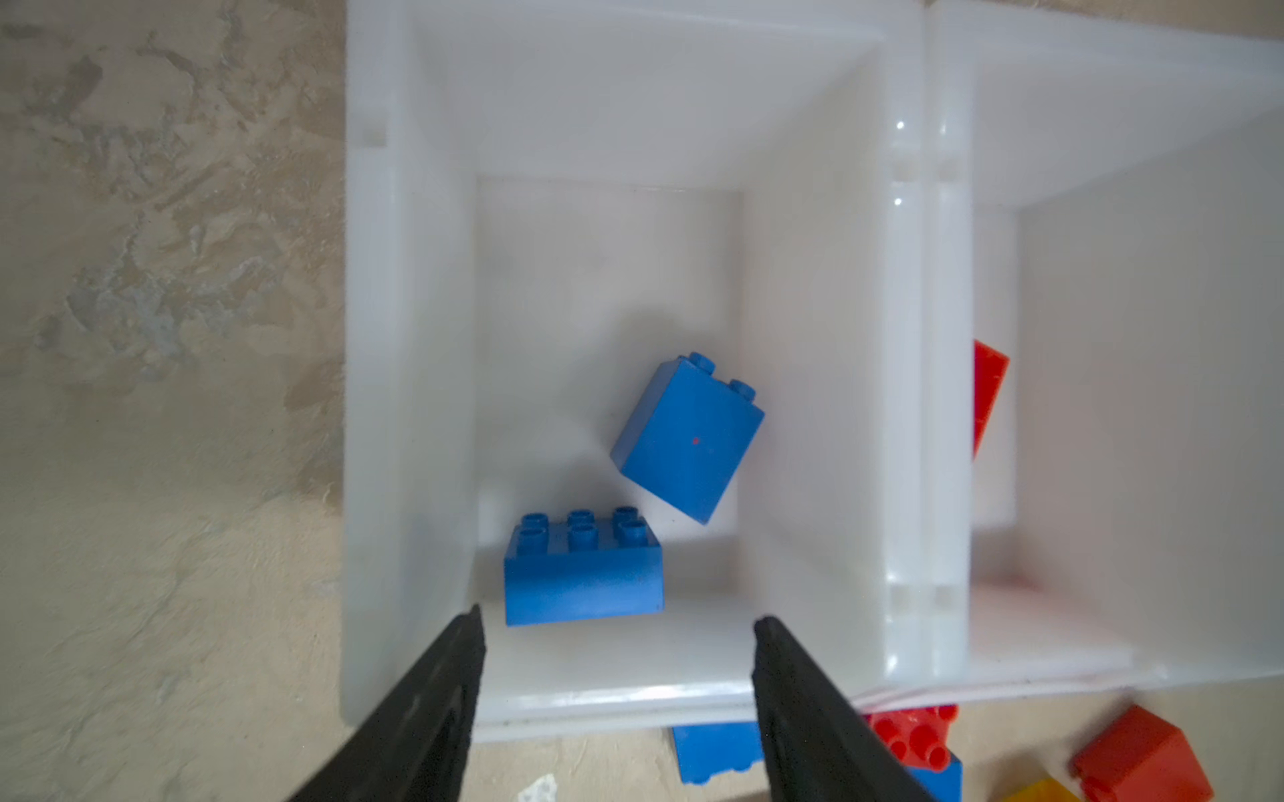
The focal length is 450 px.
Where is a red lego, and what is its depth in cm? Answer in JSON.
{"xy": [1139, 764], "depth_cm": 18.2}
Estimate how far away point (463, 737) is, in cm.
8.5
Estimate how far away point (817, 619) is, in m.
0.122
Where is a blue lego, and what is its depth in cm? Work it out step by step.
Position in the image: (693, 424)
Opposite edges: (655, 494), (718, 381)
Apparent span = sqrt((718 - 655)^2 + (494 - 381)^2) = 129 px
Actual span ≈ 3.8 cm
Distance from the camera = focal length * actual span / apparent span = 450 * 3.8 / 129 = 13.3 cm
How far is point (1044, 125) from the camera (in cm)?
13.3
